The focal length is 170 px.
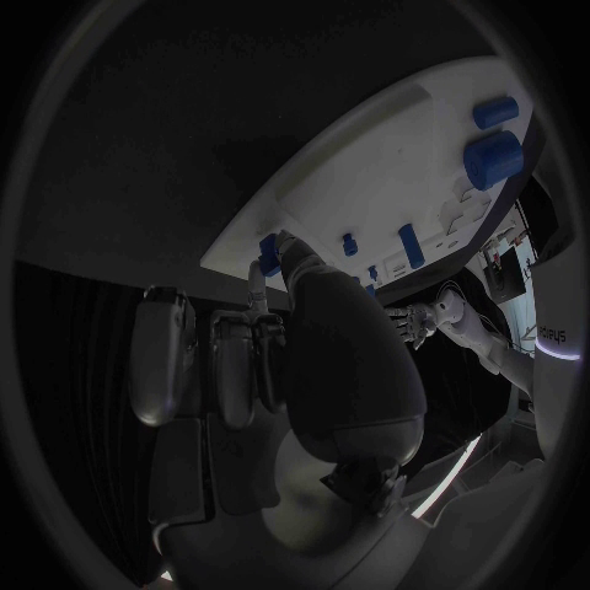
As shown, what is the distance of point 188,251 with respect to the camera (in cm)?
15.2

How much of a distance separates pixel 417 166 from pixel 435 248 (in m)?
0.224

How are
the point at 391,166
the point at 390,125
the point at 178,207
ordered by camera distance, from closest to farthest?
1. the point at 390,125
2. the point at 391,166
3. the point at 178,207

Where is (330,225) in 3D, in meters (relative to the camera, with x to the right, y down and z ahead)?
(0.033, -0.047, 0.133)

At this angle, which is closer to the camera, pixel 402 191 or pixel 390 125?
pixel 390 125

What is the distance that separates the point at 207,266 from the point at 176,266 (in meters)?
0.040

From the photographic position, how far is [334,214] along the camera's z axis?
122 mm

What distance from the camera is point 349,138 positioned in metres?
0.074

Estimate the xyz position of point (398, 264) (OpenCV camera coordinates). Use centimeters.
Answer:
(19.8, -4.3, 26.5)

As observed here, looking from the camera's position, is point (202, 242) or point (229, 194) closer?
point (229, 194)

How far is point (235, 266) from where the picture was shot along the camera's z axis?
0.614ft

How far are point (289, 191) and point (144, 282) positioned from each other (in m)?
0.214

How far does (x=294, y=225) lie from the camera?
0.485 ft

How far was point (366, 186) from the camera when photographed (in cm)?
10.0

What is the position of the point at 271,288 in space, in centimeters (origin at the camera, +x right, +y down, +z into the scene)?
(-3.3, -0.8, 26.8)

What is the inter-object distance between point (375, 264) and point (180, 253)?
289 mm

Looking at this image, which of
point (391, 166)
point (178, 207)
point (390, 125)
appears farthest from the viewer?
point (178, 207)

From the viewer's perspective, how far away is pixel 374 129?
66 millimetres

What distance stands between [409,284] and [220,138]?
23.57 inches

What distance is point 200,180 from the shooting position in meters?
0.095

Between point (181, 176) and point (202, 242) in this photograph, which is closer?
point (181, 176)

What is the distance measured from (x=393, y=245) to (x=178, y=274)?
0.272 metres

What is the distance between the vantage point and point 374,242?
0.168m
